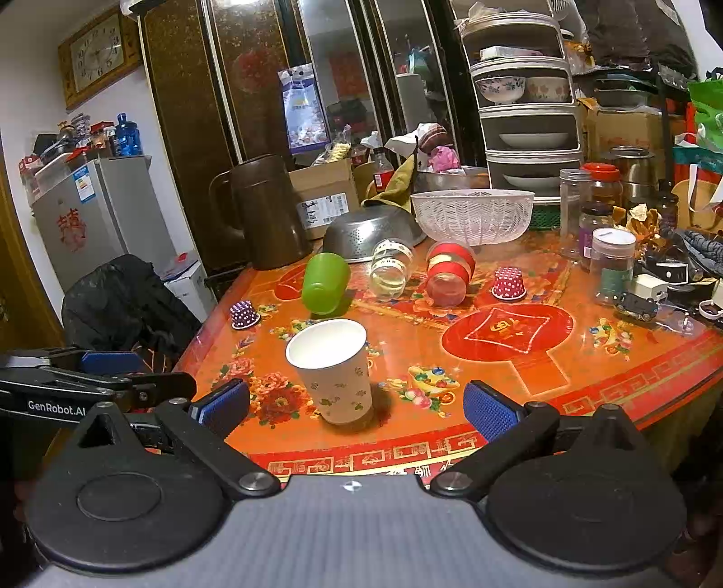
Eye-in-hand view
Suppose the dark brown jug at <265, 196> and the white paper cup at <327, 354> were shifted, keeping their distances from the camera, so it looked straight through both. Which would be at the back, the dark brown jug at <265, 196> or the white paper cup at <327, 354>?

the dark brown jug

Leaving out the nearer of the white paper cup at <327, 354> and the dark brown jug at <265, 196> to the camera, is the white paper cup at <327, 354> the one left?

no

